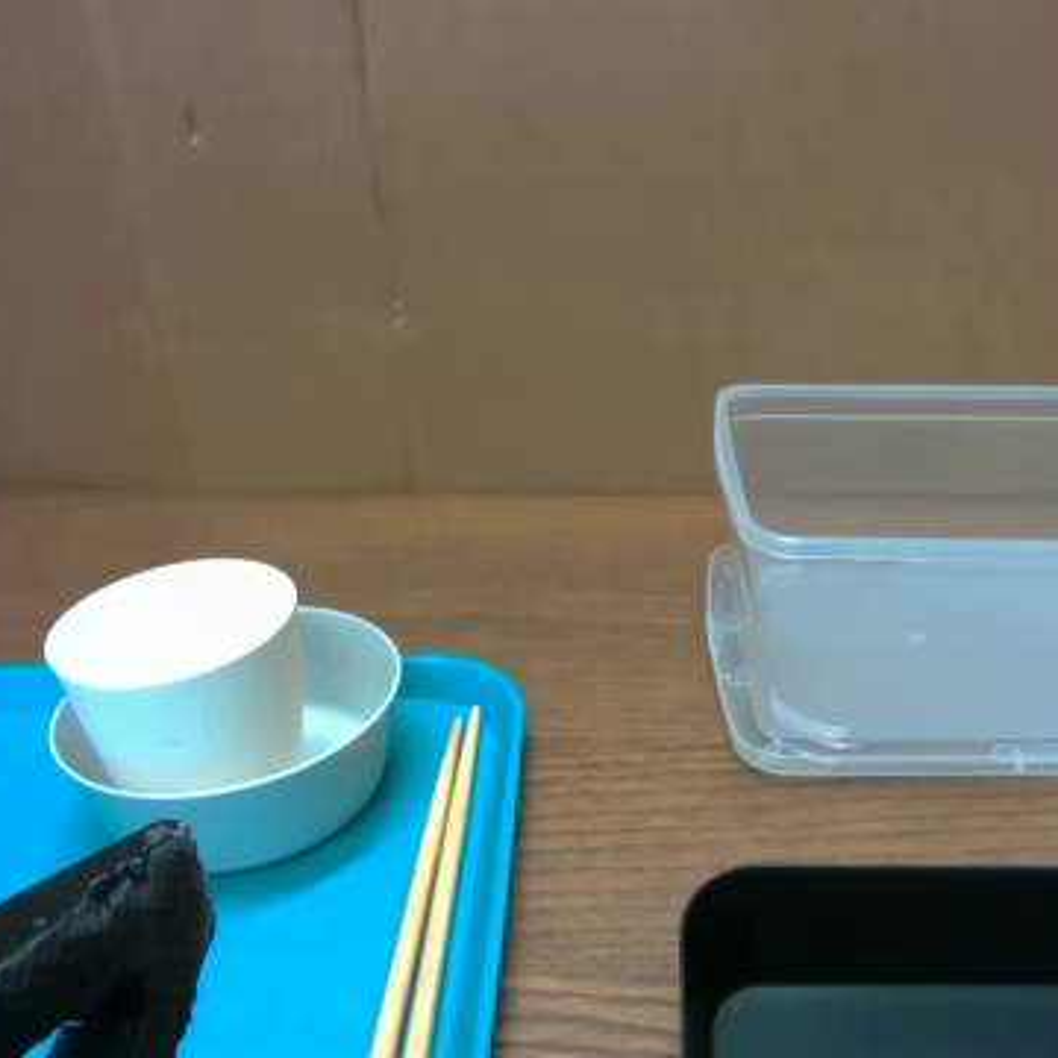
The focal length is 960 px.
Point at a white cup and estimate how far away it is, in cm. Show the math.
Pixel: (174, 648)
Edge pixels: (163, 567), (191, 789)
Apparent span = √((191 − 163)² + (789 − 567)²) = 224 px
Real span ≈ 8.0 cm
Distance = focal length × real span ÷ apparent span = 960 × 8.0 ÷ 224 = 34.3 cm
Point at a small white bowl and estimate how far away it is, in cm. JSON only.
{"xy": [265, 818], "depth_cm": 32.1}
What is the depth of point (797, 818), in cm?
36.3
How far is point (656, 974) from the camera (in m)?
0.299
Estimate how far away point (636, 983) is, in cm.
29.7
